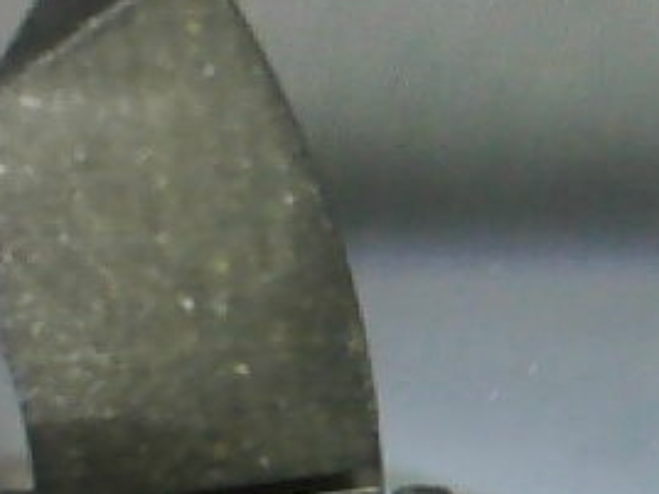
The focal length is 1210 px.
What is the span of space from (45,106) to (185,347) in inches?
1.05

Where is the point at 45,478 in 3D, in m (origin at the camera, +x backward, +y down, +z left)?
(-0.116, 0.023, 0.028)

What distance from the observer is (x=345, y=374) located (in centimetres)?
11.9

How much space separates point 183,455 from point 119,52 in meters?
0.04

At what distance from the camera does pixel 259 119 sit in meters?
0.12

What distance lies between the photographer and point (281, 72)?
16.87 inches

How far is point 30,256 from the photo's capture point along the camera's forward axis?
0.11m

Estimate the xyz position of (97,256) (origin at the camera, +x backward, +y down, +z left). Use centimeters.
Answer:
(-11.4, 0.1, 2.2)

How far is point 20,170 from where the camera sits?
113mm

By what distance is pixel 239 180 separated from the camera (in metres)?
0.12

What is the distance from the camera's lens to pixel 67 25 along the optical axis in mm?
115

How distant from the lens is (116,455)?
116 millimetres

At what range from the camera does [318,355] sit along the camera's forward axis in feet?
0.39

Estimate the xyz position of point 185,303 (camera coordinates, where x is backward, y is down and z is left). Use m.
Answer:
(-0.116, 0.005, 0.014)
